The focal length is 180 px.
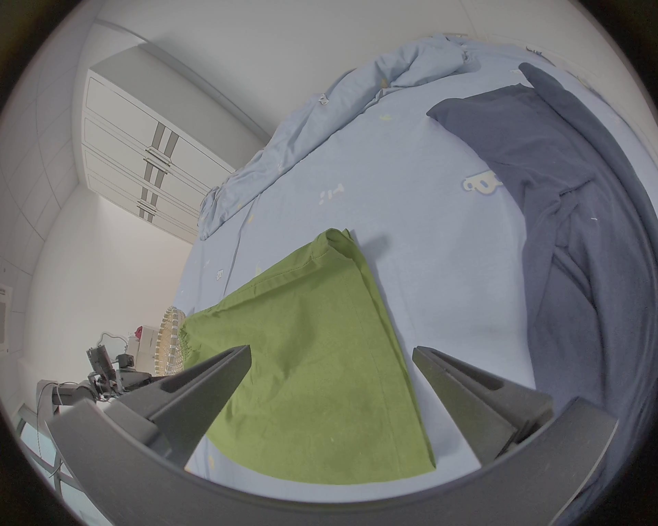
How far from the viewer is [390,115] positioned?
0.299 metres

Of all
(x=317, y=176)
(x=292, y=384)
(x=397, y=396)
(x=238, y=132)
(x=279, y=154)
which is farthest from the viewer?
(x=238, y=132)

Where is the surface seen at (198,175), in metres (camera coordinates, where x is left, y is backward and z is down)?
(0.985, -1.082, -0.669)

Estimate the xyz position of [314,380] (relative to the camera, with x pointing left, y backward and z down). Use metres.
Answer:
(0.015, -0.166, 0.123)

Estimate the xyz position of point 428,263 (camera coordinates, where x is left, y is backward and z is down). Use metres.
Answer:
(-0.096, -0.156, 0.001)

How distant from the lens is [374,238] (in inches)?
8.12

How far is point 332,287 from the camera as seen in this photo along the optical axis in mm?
205

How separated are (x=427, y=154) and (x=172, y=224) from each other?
2.431m

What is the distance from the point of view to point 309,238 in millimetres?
281

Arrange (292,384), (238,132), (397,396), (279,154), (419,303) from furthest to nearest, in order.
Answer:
(238,132) → (279,154) → (292,384) → (419,303) → (397,396)

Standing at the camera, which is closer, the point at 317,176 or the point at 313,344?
the point at 313,344

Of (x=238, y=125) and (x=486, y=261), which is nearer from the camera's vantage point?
(x=486, y=261)

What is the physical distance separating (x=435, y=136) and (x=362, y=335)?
0.962 ft

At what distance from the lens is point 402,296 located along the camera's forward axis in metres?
0.160

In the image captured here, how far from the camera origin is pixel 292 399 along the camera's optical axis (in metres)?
0.165

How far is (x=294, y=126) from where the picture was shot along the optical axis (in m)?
0.480

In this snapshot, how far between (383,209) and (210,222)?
90.2 cm

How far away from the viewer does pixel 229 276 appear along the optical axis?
42.0cm

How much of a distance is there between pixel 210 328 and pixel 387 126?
51.6cm

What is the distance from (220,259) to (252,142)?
1232 mm

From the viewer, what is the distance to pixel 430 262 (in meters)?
0.155

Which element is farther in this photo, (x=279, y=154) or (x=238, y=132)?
(x=238, y=132)

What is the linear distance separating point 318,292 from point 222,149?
1.340 meters
